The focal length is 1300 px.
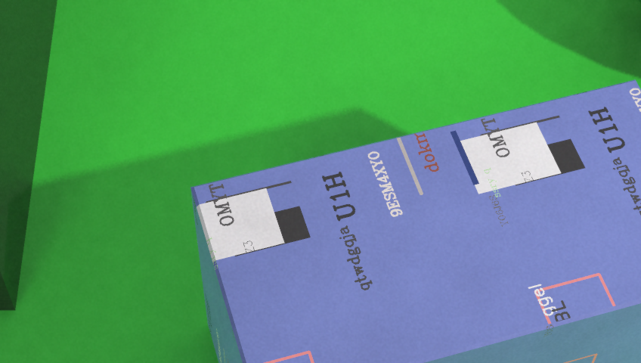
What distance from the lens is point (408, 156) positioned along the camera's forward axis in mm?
334

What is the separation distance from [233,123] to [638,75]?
140mm

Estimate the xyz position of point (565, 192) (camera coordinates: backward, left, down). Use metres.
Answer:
(-0.328, -0.062, 0.003)

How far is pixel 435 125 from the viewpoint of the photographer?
434 mm

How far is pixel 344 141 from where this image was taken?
429 mm

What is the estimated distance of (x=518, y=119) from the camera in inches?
13.41

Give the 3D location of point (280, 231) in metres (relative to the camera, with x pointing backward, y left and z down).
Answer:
(-0.321, 0.010, 0.012)

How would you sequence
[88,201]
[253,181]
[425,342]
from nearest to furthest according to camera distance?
[425,342] < [253,181] < [88,201]

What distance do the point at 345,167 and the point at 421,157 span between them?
0.020m

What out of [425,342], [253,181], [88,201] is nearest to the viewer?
[425,342]

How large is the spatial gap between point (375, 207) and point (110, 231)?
0.116 m

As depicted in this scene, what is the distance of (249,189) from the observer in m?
0.327

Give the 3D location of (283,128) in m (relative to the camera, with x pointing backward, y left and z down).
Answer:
(-0.432, 0.012, -0.018)

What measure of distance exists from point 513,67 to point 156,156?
12.6cm

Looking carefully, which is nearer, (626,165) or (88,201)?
(626,165)

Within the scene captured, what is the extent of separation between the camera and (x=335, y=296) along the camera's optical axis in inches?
12.24

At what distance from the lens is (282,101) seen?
1.438 ft

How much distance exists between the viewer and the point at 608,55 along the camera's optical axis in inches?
17.77

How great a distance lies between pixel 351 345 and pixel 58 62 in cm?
19.0

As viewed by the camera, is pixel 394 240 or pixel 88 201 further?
pixel 88 201

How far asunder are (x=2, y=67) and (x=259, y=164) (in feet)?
0.298

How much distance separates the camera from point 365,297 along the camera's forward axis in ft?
1.019

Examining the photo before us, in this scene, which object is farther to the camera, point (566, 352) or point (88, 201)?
point (88, 201)
